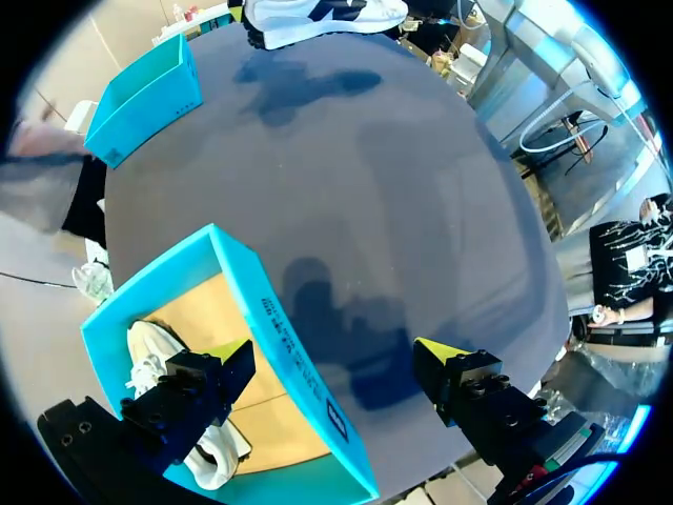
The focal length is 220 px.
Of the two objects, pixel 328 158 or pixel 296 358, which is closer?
pixel 296 358

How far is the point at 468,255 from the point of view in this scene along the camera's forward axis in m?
0.351

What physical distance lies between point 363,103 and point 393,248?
320 millimetres

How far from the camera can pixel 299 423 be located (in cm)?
27.9

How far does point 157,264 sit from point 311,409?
0.208m

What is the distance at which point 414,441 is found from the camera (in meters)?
0.287

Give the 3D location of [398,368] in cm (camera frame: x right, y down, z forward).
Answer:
(10.0, 17.6, 31.0)

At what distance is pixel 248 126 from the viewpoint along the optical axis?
1.183ft

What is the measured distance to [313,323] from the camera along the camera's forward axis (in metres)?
0.313

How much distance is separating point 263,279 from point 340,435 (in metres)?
0.221

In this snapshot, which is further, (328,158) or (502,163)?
(502,163)

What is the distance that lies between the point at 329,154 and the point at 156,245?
1.178ft

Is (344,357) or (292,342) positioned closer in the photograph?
(292,342)

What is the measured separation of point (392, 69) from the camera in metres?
0.426

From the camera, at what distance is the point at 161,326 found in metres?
0.283

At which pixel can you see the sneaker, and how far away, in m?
[159,359], 0.221 m

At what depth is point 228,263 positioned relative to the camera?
181 millimetres

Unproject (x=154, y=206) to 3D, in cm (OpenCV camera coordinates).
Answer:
(-35.4, -9.9, 32.1)
